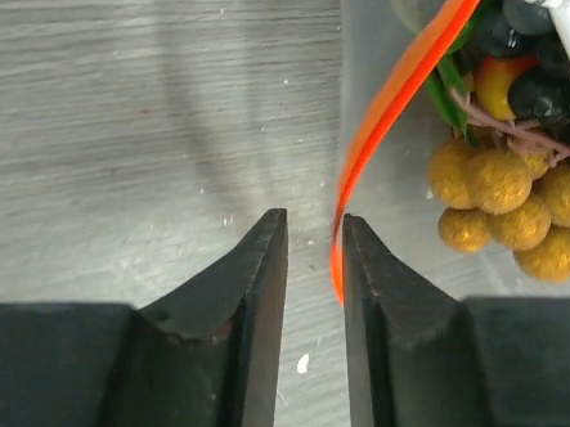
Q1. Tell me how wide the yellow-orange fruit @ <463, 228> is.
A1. Approx. 2.1 centimetres.

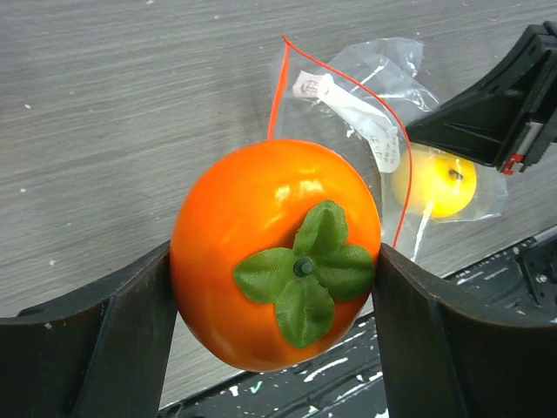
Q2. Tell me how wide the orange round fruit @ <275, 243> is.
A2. Approx. 7.5 centimetres.

